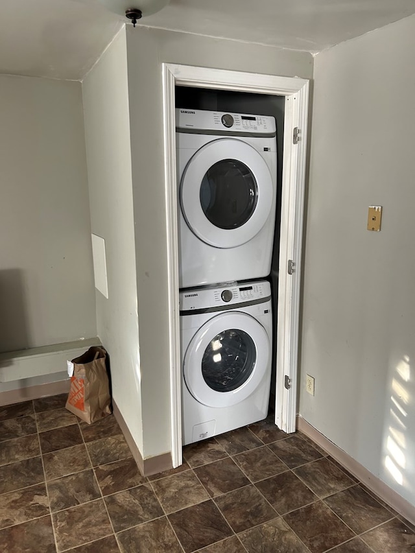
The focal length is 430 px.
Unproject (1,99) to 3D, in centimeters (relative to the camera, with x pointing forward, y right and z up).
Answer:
(253, -122, 105)

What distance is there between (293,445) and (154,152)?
5.58 feet

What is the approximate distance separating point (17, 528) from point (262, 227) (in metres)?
1.79

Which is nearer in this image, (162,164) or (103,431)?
(162,164)

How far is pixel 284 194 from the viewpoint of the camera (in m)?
2.27

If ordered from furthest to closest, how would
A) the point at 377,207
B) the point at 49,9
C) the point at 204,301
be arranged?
the point at 204,301 → the point at 377,207 → the point at 49,9

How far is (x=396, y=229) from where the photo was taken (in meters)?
1.76

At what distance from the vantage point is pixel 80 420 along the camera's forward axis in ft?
8.59

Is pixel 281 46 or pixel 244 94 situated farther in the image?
pixel 244 94

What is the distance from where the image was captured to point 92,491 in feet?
6.61

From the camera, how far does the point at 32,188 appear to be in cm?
270

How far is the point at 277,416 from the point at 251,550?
90 centimetres

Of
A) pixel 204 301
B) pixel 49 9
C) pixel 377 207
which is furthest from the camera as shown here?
pixel 204 301

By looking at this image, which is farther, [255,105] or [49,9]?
[255,105]

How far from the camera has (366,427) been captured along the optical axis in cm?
201

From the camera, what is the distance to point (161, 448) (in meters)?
2.14

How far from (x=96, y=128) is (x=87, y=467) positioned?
1.84m

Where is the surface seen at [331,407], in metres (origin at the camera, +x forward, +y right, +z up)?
(2.23, 0.64, -0.68)

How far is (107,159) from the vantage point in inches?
88.4

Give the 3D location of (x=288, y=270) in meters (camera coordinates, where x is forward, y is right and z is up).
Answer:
(2.31, 0.44, 0.03)

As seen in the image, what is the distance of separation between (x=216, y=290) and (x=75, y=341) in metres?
1.22

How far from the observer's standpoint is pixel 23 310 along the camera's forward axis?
110 inches

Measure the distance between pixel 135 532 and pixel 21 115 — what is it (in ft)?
7.69
